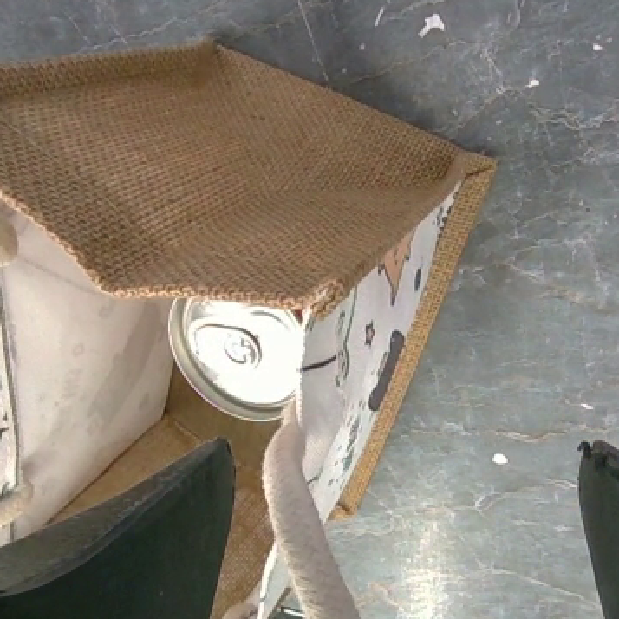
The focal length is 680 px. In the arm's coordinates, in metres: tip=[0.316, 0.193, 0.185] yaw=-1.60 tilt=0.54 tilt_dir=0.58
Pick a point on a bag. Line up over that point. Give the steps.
Bag: pixel (205, 179)
Spot straight below the gripper: (536, 264)
Gap right in the image ~ -0.092 m
Gap up in the image ~ 0.046 m
Image right, in the arm's axes = (cos(yaw), sin(yaw)) = (cos(-1.60), sin(-1.60)) = (-0.029, -1.000)
Image up, in the arm's axes = (-sin(yaw), cos(yaw)) = (1.000, -0.029)
Move = gap right * image right + gap up * image up = -0.092 * (-0.029, -1.000) + 0.046 * (1.000, -0.029) = (0.049, 0.091) m
Goal = tip + move = (0.316, 0.193) + (0.049, 0.091) = (0.365, 0.284) m
Length of the move = sqrt(0.049**2 + 0.091**2) = 0.103 m
Lined up before the move (within 0.02 m)? 0.103 >= 0.02, so no
